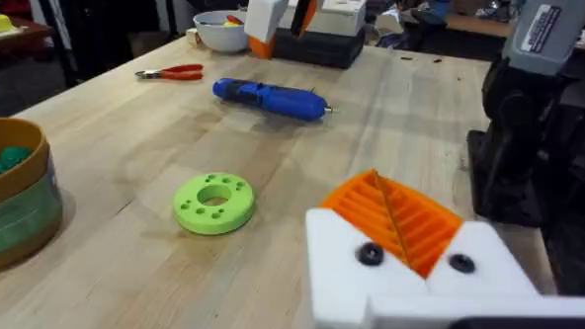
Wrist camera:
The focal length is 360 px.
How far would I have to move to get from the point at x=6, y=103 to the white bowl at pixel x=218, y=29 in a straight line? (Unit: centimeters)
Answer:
261 cm
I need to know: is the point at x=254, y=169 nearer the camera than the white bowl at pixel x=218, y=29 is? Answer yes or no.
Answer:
yes
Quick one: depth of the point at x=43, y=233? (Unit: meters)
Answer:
0.35 m
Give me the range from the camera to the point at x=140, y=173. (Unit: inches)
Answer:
18 in
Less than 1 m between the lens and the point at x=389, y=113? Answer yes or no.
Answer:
yes
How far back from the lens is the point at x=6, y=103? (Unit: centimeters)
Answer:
257 cm
